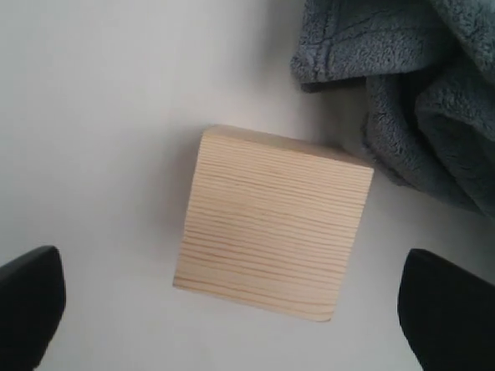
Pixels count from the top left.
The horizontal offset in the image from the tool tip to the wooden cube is 0.02 m to the right.
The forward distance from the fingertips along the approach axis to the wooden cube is 0.07 m.
